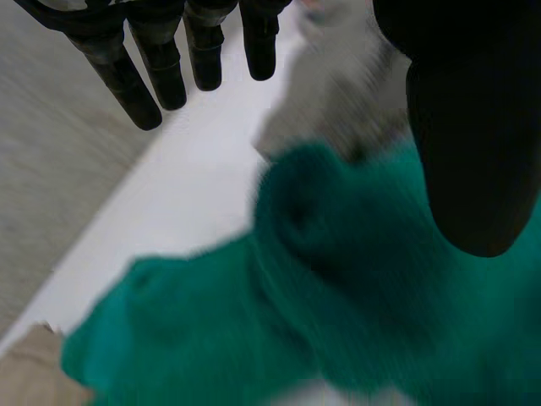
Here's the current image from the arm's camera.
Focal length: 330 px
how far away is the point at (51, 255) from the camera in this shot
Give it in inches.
Looks like 23.5 in.
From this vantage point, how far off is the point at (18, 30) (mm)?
Somewhere near 525 mm.
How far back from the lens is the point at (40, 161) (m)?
Estimated at 0.568 m.
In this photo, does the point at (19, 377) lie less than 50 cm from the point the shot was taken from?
yep
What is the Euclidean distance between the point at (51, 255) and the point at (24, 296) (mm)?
About 79 mm.
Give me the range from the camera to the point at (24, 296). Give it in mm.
About 579 mm from the camera.
